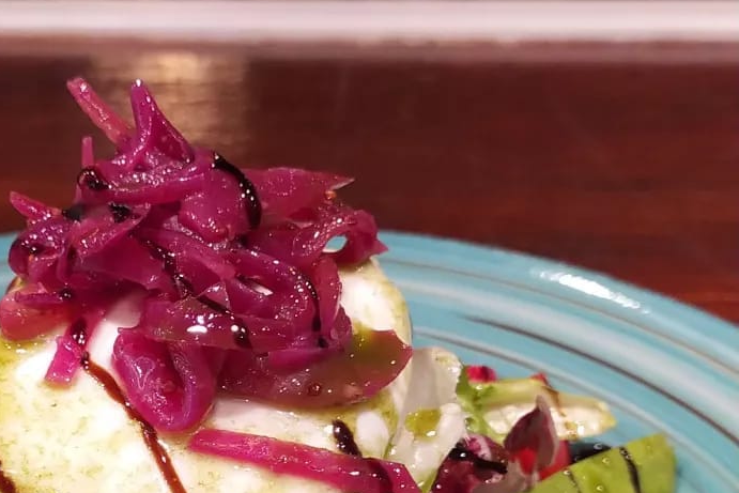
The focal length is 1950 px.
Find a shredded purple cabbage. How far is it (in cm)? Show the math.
Position in the image: (199, 274)
Edge pixels: (14, 204), (409, 356)
Span in the image = sqrt((409 - 14)^2 + (356 - 204)^2) = 423 px
True span: about 8.1 cm
Distance = focal length * true span / span in the image = 1950 * 8.1 / 423 = 37.3 cm
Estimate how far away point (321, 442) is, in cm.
37.4
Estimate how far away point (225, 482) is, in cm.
36.5
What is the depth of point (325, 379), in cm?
37.4
